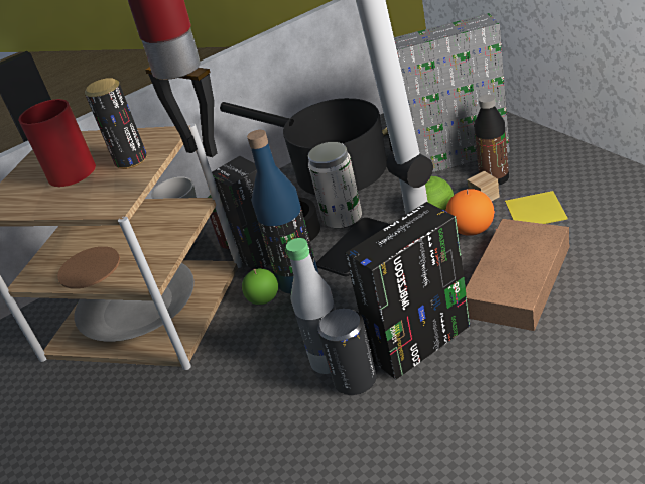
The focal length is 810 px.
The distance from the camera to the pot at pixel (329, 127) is 1.75 m.
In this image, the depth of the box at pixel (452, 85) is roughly 1.52 m.
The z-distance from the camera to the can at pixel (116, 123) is 1.21 m.
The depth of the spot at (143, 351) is 1.36 m.
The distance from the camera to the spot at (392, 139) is 1.28 m.
